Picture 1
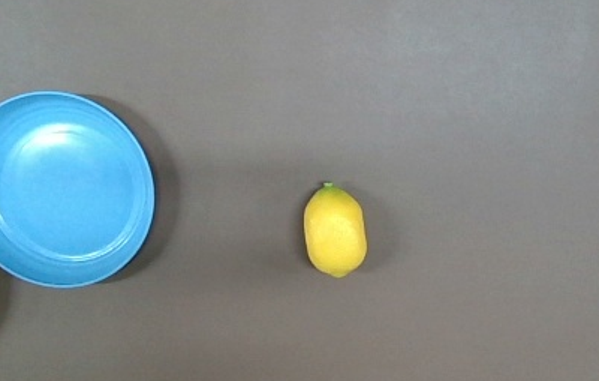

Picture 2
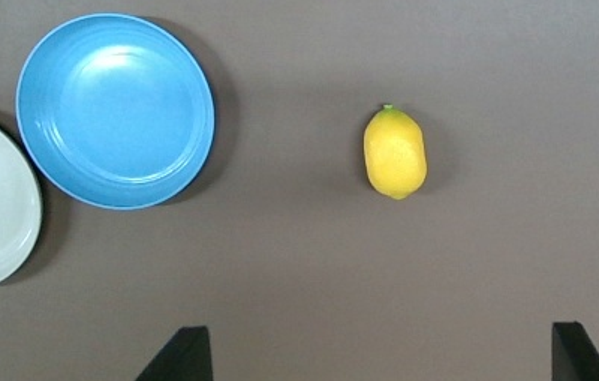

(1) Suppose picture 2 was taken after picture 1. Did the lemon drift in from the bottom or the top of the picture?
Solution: the bottom
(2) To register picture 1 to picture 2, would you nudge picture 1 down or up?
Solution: up
